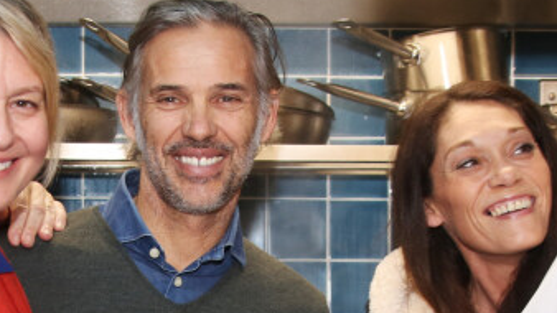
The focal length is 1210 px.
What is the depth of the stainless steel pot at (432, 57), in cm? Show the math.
Edge pixels: (337, 27), (503, 35)
Actual span ≈ 36.6 cm
Apparent span = sqrt((503 - 337)^2 + (35 - 27)^2) = 166 px
Depth = focal length * actual span / apparent span = 1210 * 36.6 / 166 = 266.8 cm
